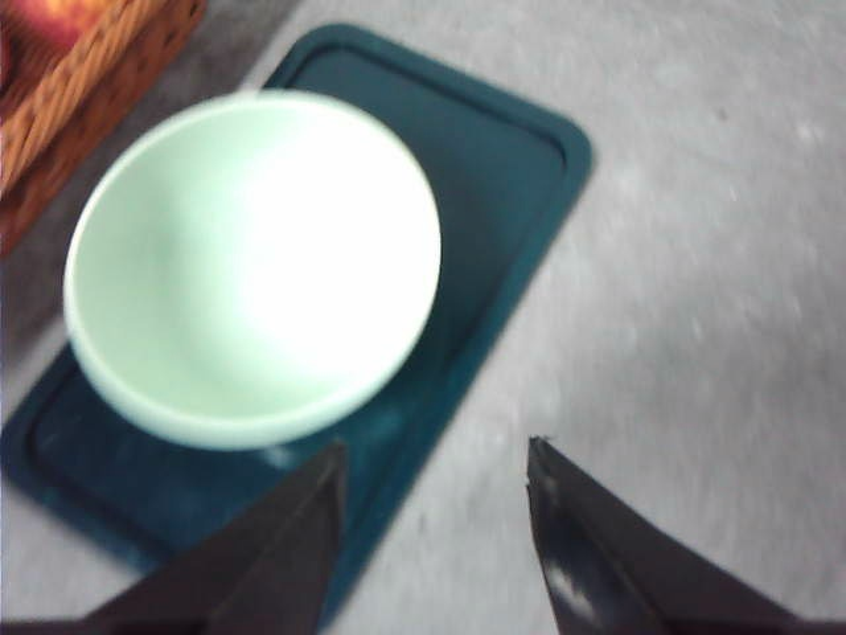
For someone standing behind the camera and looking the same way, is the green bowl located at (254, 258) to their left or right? Left.
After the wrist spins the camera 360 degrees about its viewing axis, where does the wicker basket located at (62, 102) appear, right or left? Left.
